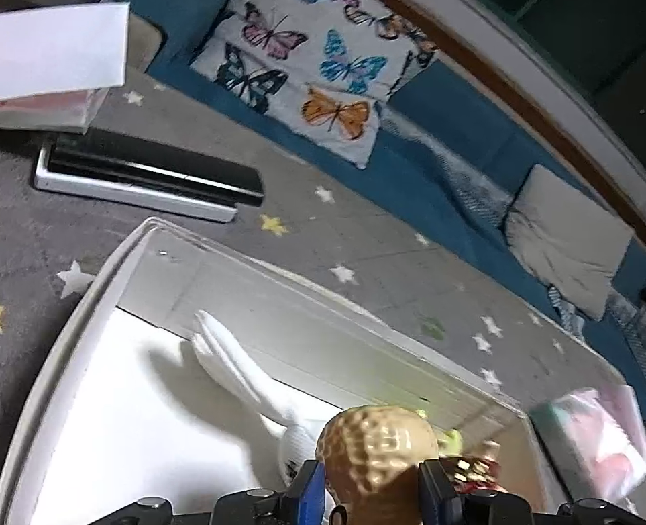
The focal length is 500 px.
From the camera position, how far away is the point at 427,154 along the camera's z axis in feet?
5.927

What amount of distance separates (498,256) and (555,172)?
545mm

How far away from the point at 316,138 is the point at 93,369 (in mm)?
1283

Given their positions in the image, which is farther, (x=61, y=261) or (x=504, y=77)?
(x=504, y=77)

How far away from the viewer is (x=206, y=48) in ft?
4.444

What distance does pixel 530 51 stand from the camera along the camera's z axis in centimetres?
220.8

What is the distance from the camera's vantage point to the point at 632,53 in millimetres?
2245

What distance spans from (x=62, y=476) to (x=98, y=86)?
229mm

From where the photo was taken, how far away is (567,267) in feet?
6.150

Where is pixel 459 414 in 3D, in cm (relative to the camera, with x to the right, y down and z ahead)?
(9.2, 10.2, 31.8)

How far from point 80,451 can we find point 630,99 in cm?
307.6

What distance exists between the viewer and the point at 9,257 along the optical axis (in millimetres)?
254

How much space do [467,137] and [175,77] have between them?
1.118 metres

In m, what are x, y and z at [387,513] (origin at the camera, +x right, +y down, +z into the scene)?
(0.019, 0.075, 0.135)

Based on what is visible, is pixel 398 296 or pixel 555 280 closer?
pixel 398 296

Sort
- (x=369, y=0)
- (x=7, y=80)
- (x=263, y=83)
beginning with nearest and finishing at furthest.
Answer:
(x=7, y=80)
(x=263, y=83)
(x=369, y=0)

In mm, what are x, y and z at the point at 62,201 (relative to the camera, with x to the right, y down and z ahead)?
(-177, -48, 305)

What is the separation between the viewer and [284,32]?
55.10 inches

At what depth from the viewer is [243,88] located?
136.3cm

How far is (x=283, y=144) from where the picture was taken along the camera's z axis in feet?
4.437

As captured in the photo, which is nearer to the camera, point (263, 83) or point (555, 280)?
point (263, 83)

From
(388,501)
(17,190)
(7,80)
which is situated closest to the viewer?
(388,501)

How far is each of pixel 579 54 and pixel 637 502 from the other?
8.404 feet
